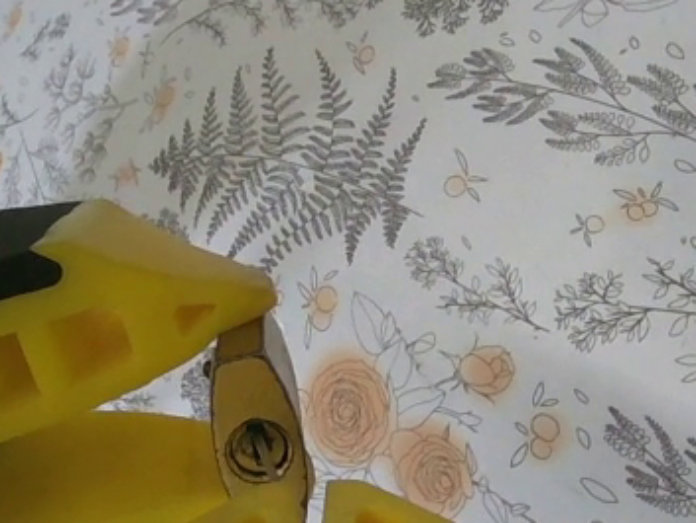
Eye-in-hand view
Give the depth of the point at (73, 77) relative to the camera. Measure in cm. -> approx. 44.4 cm
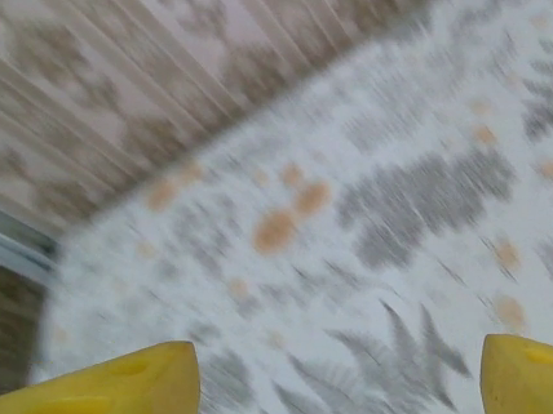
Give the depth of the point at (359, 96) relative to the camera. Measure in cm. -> approx. 44.4 cm
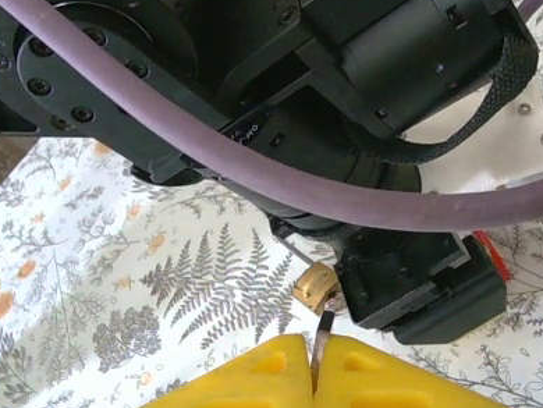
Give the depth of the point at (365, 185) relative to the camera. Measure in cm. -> approx. 21.7 cm
